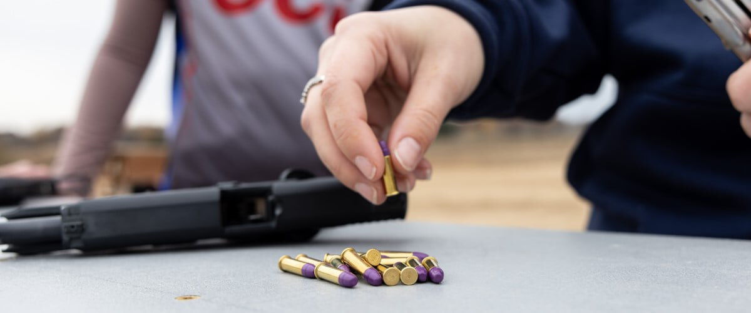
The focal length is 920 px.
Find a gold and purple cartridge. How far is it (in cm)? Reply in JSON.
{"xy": [388, 172], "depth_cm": 42.5}
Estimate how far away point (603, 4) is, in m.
0.591
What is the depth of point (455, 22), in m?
0.469
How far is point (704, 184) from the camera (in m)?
0.534
